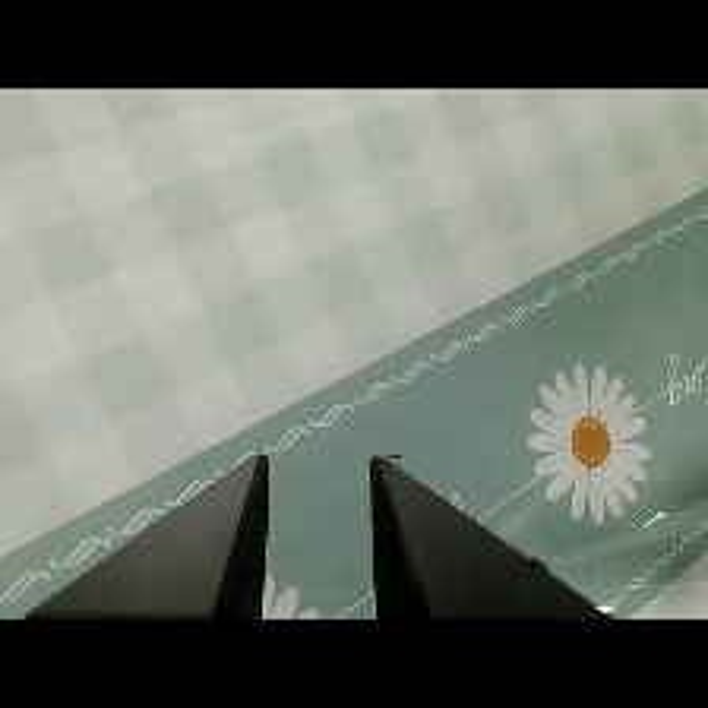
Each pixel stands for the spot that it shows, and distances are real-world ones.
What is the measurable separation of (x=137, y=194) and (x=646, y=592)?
46.8 cm

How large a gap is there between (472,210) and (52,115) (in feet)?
0.963

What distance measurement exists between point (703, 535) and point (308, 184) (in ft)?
1.385

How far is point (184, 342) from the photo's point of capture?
17.87 inches

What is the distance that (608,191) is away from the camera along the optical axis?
2.043ft

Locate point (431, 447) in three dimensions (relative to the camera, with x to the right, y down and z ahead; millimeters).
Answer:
(69, 55, 517)

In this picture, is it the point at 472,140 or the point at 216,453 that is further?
the point at 472,140

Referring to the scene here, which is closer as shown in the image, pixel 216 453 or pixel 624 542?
pixel 216 453

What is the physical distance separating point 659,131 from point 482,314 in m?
0.265

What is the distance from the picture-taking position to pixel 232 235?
47.6 cm

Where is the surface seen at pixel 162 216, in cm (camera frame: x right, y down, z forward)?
(-10.1, -9.0, 45.9)

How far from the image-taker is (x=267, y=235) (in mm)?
486

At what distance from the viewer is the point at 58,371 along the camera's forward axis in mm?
422

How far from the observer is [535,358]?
1.858 ft

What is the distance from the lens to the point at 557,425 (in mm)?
566

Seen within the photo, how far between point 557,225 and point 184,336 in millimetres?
313

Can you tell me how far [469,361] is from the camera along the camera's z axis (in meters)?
0.540

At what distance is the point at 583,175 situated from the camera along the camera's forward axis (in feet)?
2.011

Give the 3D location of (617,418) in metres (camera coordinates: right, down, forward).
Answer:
(0.225, 0.041, 0.592)

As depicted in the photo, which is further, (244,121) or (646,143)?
(646,143)

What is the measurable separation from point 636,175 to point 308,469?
390 millimetres
